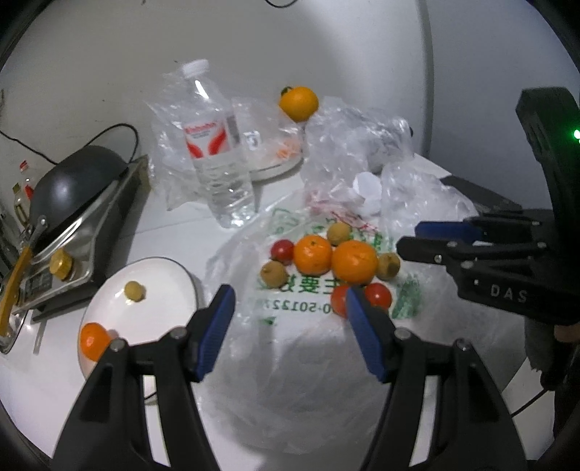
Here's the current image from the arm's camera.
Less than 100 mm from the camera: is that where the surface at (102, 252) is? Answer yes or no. no
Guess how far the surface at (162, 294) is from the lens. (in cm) It's 21.9 cm away.
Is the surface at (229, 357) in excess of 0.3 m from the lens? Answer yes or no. no
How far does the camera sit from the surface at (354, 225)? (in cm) About 25.5 cm.
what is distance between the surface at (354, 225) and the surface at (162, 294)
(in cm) They're about 23.9 cm apart.
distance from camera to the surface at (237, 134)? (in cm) Around 24.9 cm.
